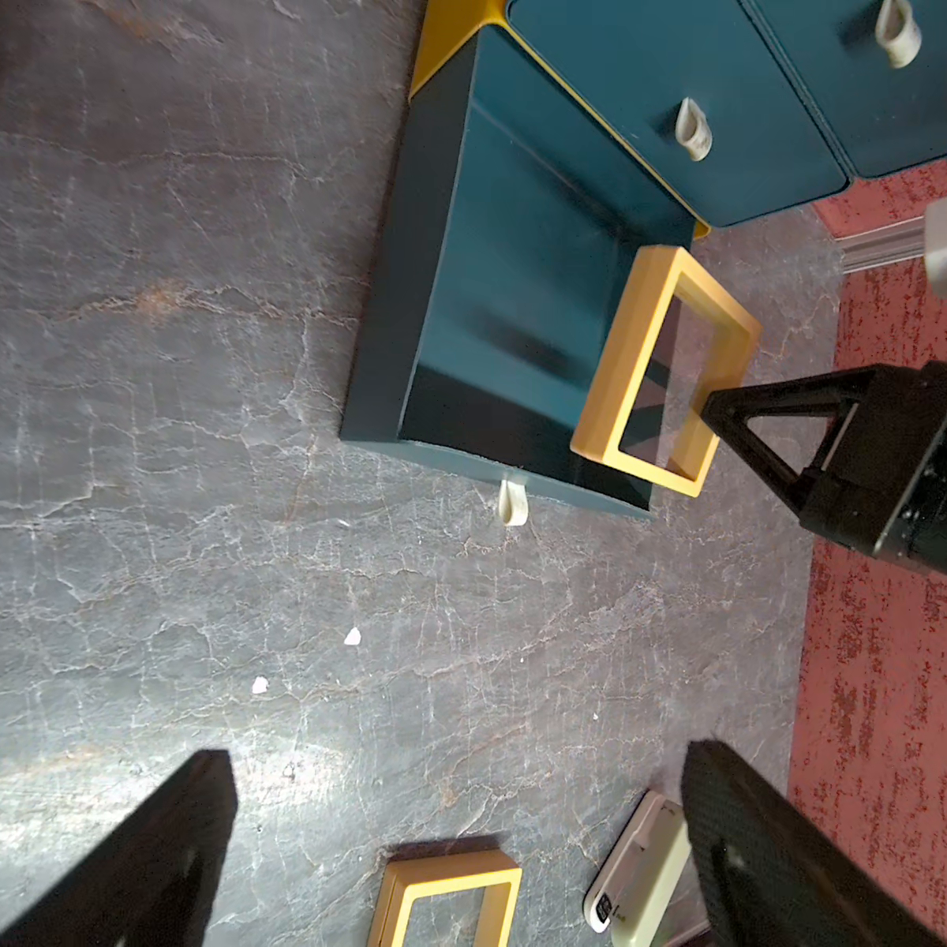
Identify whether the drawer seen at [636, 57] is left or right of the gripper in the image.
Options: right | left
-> right
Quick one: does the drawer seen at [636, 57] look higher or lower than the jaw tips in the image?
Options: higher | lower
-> higher
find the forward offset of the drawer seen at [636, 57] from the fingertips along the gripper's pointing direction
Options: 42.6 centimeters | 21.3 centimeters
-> 21.3 centimeters
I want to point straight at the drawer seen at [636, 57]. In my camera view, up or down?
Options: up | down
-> up
